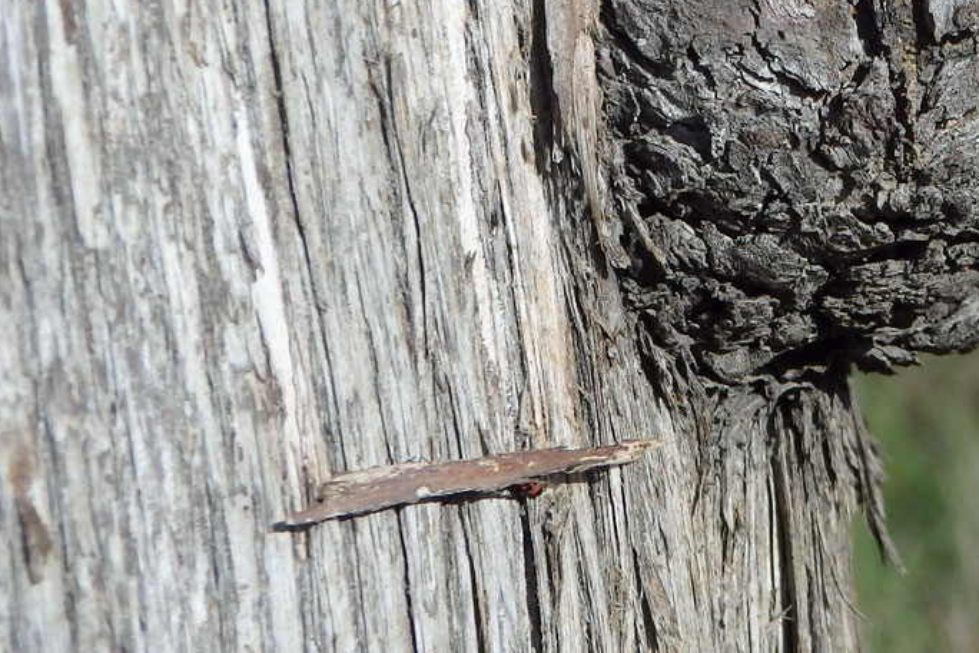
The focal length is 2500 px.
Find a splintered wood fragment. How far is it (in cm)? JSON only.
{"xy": [457, 480], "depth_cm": 36.3}
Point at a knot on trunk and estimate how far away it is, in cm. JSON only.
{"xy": [873, 42], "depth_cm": 37.4}
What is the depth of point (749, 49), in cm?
37.1
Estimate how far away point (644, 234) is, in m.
0.38
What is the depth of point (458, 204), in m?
0.36
